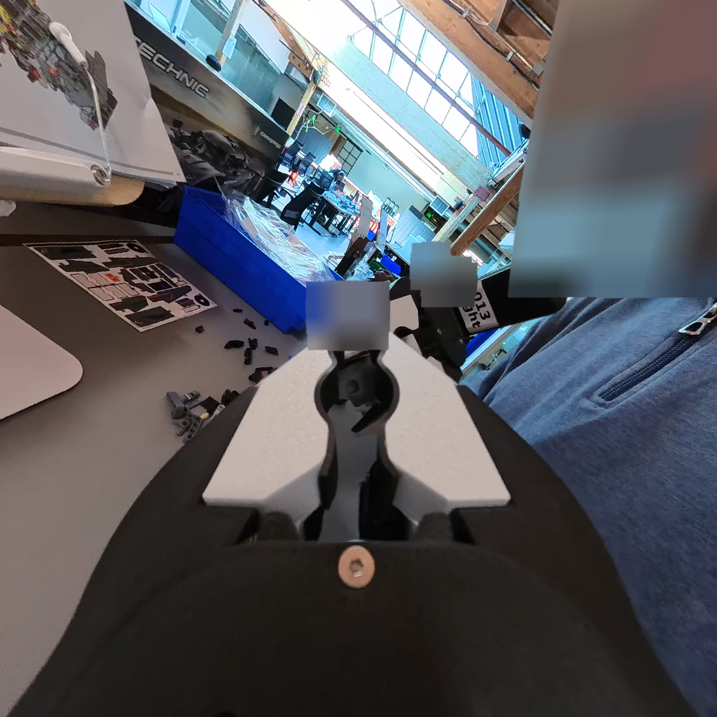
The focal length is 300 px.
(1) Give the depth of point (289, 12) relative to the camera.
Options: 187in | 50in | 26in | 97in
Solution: 187in
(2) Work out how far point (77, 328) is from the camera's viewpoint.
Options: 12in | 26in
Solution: 12in
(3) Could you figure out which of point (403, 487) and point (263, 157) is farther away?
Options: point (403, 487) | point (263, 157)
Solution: point (263, 157)
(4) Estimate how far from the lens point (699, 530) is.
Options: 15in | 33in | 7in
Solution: 7in
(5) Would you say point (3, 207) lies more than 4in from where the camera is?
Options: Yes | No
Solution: Yes
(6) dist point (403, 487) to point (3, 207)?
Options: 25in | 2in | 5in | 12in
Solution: 12in
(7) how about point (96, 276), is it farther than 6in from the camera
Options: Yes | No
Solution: Yes
